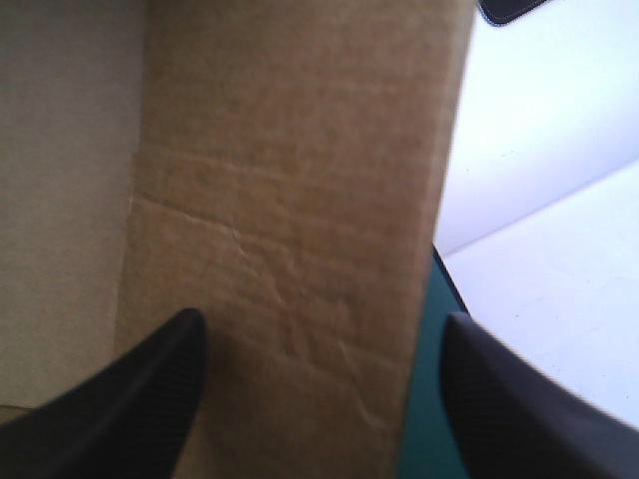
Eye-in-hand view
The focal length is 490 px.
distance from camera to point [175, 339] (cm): 10.0
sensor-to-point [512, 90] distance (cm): 30.9
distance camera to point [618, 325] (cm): 29.9
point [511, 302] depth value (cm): 30.5
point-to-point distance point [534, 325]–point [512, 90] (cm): 14.6
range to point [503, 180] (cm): 31.0
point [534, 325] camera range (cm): 30.3
